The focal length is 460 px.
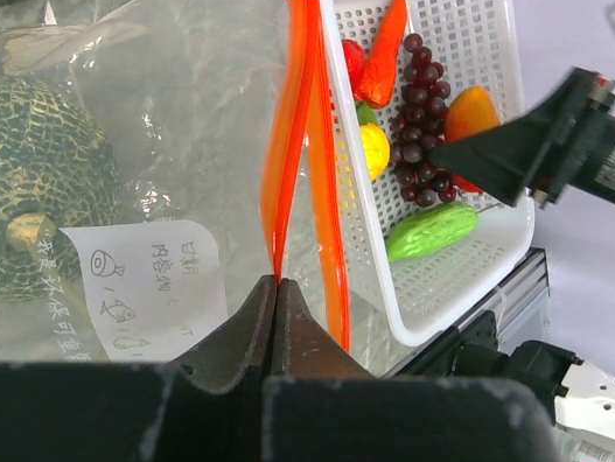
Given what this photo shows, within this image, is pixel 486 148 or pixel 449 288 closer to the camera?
pixel 486 148

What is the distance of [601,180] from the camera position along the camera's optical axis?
0.32m

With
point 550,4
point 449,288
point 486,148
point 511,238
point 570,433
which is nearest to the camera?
point 486,148

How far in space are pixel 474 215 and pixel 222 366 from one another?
1.635 feet

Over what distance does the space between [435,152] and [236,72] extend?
0.18 m

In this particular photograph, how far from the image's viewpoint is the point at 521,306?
0.76 m

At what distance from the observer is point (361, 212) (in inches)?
14.24

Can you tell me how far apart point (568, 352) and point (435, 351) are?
0.504ft

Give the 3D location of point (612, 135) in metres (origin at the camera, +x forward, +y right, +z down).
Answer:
(0.307, 0.204, -0.064)

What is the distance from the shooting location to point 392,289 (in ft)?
1.24

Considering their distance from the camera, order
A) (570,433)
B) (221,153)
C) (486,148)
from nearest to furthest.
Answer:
1. (486,148)
2. (221,153)
3. (570,433)

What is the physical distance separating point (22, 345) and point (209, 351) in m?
0.28

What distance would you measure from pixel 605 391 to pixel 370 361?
0.25 m

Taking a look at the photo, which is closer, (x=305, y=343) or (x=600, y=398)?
(x=305, y=343)

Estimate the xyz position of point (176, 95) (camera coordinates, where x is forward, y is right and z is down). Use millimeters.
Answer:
(357, -103, -107)

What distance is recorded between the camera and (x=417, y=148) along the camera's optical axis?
0.48 m

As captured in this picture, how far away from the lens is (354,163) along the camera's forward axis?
34.3 cm

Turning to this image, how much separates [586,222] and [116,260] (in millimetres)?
707

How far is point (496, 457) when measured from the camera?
0.098ft

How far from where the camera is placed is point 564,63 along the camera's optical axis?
66.6 centimetres

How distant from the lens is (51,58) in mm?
300

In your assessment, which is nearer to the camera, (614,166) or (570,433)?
(614,166)

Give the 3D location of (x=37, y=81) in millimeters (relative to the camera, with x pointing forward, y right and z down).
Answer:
(295, -178, -99)
